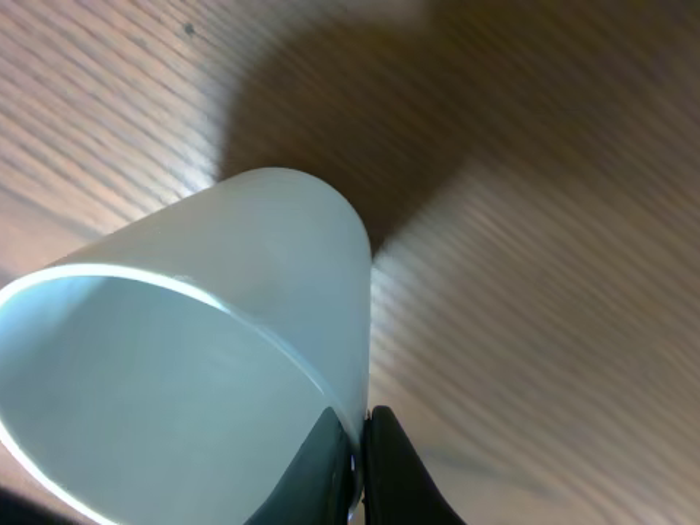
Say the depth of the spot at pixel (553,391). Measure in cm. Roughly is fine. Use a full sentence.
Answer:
The z-distance from the camera to the spot at pixel (553,391) is 18 cm.
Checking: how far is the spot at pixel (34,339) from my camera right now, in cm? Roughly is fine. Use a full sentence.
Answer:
The distance from the camera to the spot at pixel (34,339) is 9 cm.
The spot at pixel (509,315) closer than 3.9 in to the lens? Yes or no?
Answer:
no
